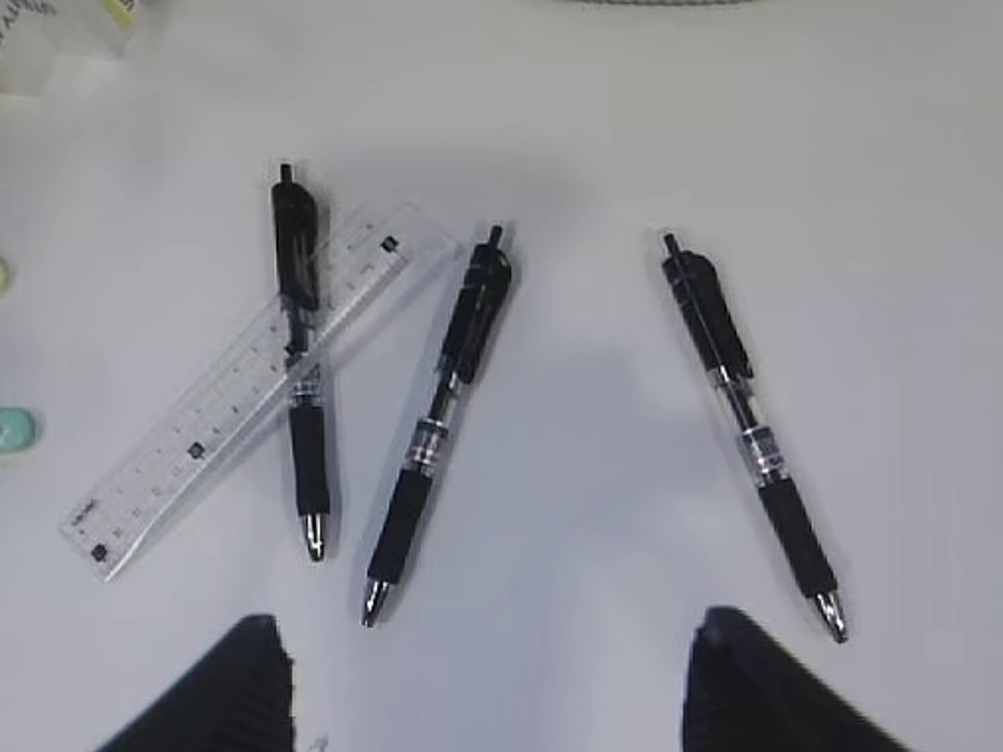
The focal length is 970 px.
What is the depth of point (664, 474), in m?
0.330
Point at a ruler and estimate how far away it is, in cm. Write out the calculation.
Pixel: (216, 419)
Edges: (84, 553), (422, 215)
Span in the image = √((422 - 84)² + (553 - 215)²) = 478 px
Real span ≈ 17.2 cm
Distance = focal length × real span / span in the image = 970 × 17.2 / 478 = 34.9 cm
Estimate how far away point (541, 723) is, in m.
0.319
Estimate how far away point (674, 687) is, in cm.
31.7
